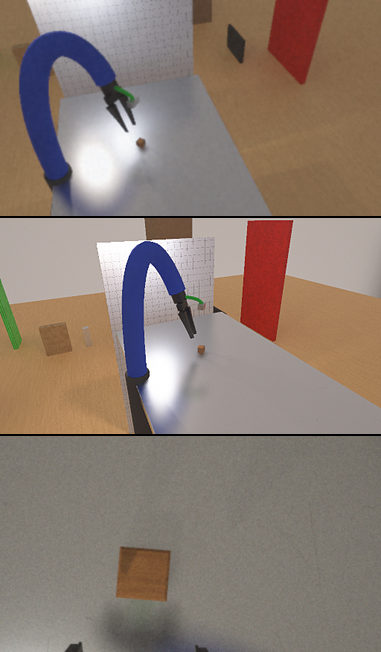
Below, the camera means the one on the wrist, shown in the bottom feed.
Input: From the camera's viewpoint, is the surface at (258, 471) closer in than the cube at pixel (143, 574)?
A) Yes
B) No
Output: B
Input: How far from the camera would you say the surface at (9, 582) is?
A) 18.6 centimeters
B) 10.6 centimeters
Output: A
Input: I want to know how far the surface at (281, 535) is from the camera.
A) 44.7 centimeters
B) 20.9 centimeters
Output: B
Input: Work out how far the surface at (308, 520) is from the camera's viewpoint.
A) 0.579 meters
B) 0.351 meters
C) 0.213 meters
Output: C
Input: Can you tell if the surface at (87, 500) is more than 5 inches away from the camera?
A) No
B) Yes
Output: B
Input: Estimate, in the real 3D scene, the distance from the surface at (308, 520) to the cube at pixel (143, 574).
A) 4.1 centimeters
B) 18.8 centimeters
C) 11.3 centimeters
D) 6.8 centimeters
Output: C
